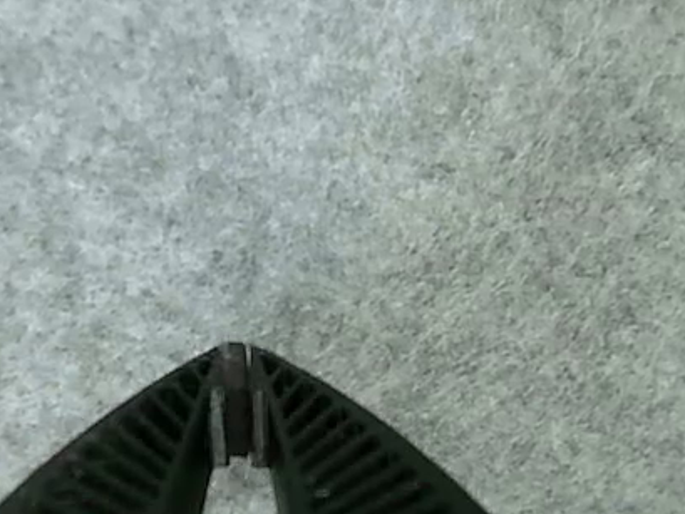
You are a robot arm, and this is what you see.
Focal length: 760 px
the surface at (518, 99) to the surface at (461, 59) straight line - 1.4 cm
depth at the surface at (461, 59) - 14.1 cm
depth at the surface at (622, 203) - 15.5 cm
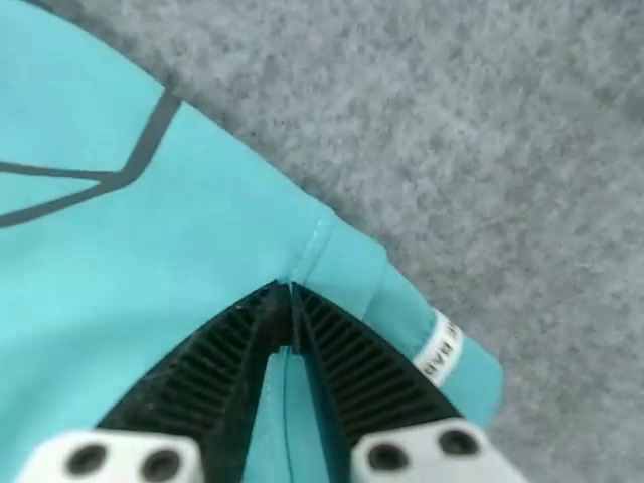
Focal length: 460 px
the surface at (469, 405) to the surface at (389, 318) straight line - 3.9 cm
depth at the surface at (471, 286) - 14.1 cm
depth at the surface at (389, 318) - 13.0 cm
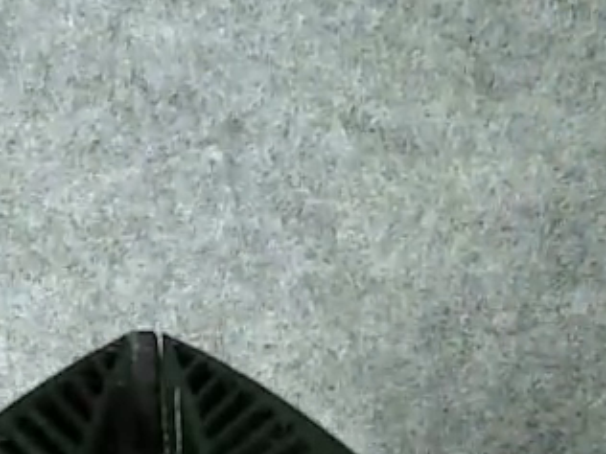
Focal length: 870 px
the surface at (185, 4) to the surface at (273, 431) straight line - 14.3 cm
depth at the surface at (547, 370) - 25.4 cm
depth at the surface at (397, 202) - 23.9 cm
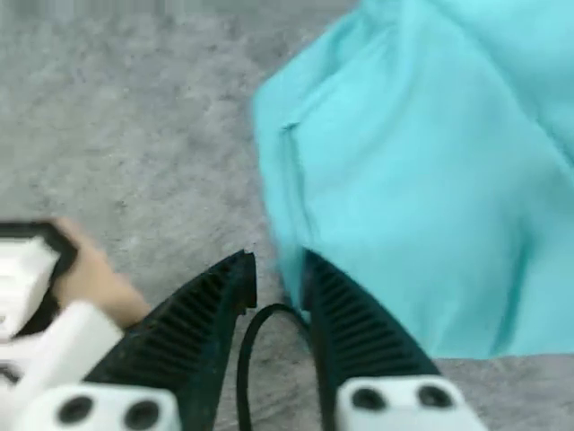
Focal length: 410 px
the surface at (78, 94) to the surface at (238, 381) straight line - 11.5 cm
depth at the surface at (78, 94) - 11.2 cm
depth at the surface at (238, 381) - 15.9 cm
